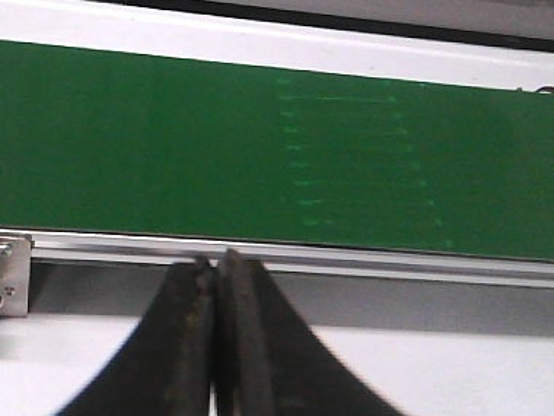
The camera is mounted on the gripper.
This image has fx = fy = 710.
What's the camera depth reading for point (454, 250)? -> about 39.4 cm
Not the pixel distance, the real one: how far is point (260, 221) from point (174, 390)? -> about 29.8 cm
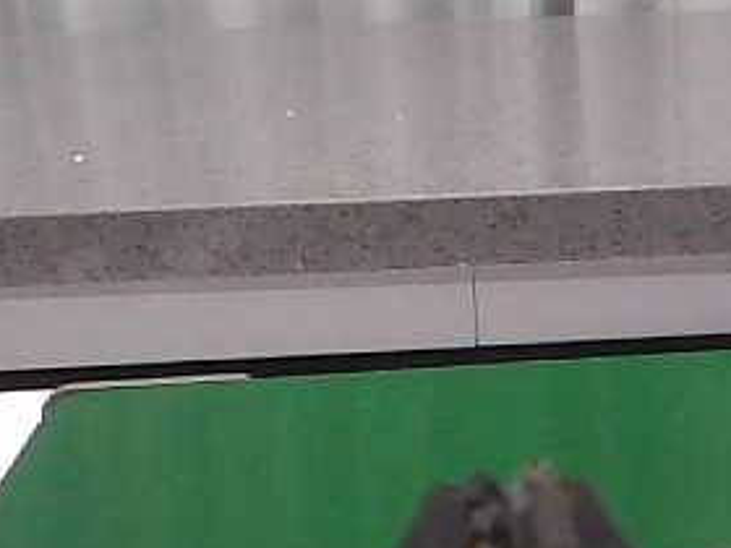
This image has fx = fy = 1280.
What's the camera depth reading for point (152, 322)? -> about 68.7 cm
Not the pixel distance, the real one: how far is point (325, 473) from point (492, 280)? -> about 25.4 cm
